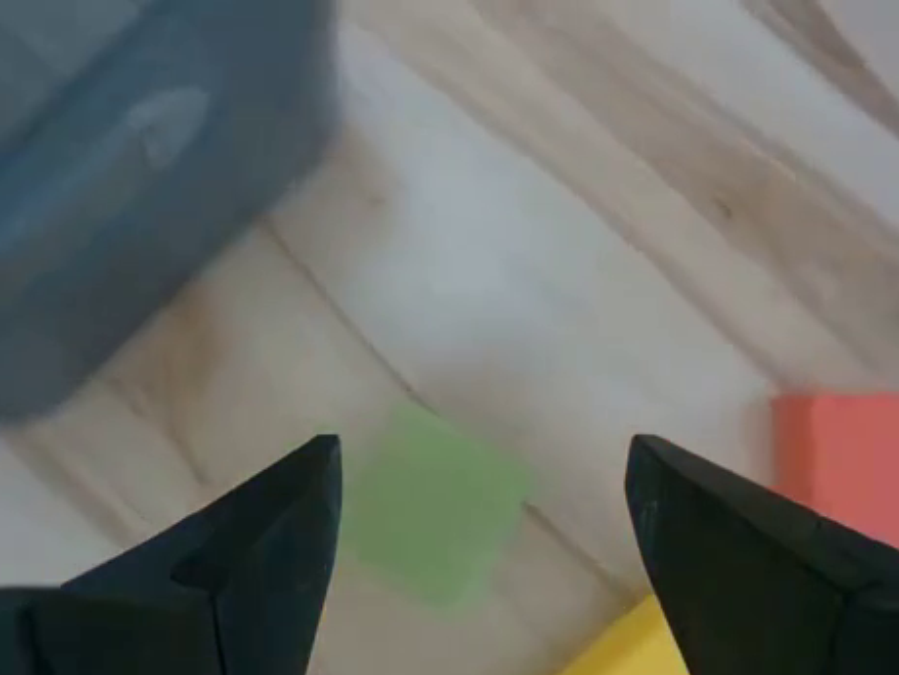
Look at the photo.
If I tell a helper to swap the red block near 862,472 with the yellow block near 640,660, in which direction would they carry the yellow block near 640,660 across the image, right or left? Right.
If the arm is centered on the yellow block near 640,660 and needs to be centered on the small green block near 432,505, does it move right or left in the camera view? Left.
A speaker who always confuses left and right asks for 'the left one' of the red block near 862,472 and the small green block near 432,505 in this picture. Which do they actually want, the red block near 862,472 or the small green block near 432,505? The red block.
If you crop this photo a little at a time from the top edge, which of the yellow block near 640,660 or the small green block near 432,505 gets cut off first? The small green block.
